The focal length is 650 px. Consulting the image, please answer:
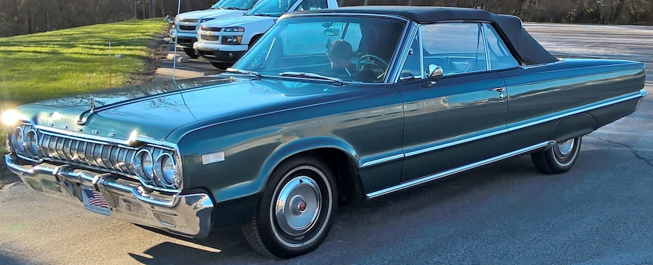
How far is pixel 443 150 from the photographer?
16.1 feet

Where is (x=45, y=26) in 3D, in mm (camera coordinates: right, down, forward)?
(-25413, -9526, 58438)

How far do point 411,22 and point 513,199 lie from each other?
1.83 meters

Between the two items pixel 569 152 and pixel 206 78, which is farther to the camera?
pixel 569 152

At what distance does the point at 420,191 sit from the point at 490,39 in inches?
57.7

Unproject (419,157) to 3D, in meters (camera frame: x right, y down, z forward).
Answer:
(0.68, 0.18, 4.73)

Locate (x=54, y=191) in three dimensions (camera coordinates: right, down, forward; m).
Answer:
(-1.72, 0.37, 4.09)

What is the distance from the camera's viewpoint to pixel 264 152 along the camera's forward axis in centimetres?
384

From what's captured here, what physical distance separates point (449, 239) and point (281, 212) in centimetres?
131

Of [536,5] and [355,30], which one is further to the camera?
[536,5]

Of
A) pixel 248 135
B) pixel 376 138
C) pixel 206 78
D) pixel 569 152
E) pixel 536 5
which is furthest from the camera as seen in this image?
pixel 536 5

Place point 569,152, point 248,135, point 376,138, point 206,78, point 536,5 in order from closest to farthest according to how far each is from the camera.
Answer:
point 248,135 < point 376,138 < point 206,78 < point 569,152 < point 536,5

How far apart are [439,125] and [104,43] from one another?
16234 mm

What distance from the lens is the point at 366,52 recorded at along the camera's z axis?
498 cm

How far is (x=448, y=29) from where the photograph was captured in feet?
17.6

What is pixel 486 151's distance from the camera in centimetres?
529

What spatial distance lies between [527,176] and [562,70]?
43.6 inches

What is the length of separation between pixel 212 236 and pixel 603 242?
280cm

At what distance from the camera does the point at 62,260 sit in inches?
165

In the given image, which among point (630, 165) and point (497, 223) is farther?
point (630, 165)

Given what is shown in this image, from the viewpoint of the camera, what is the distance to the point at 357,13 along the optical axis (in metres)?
5.28

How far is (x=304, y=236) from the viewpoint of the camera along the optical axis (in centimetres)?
429

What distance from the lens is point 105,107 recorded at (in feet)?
13.3
